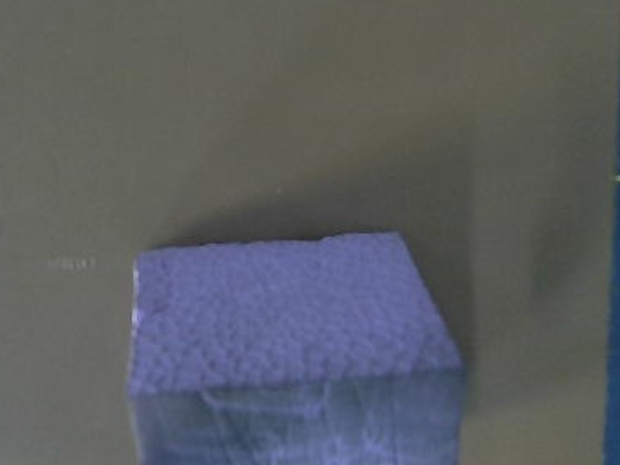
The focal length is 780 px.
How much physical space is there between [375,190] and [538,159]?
1.45 inches

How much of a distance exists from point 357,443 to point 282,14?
0.283ft

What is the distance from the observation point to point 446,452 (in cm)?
14.1

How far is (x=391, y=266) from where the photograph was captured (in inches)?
6.59

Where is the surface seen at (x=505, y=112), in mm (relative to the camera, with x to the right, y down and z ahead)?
(43, -26, 176)

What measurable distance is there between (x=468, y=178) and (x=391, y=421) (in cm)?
6.7

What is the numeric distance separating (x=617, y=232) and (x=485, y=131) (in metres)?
0.043

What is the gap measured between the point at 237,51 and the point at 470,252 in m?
0.073

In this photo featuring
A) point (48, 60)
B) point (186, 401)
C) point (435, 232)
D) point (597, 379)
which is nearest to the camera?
point (186, 401)

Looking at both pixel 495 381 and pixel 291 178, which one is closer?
pixel 291 178

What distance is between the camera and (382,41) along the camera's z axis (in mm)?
166

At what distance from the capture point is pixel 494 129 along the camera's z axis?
6.98 inches

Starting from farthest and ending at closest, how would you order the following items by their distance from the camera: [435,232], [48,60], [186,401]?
[435,232]
[48,60]
[186,401]

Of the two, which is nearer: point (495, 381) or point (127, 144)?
point (127, 144)

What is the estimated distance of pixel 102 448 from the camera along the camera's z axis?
199mm

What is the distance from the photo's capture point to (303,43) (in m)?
0.164

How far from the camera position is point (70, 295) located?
180 mm

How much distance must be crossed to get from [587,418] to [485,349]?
0.037 m

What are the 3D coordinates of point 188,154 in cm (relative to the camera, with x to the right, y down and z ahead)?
(-2.7, -1.7, 17.1)

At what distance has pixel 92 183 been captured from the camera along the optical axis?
17.0 centimetres

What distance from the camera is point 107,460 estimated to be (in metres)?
0.201

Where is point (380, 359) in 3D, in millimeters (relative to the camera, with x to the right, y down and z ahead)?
(12, 22, 137)
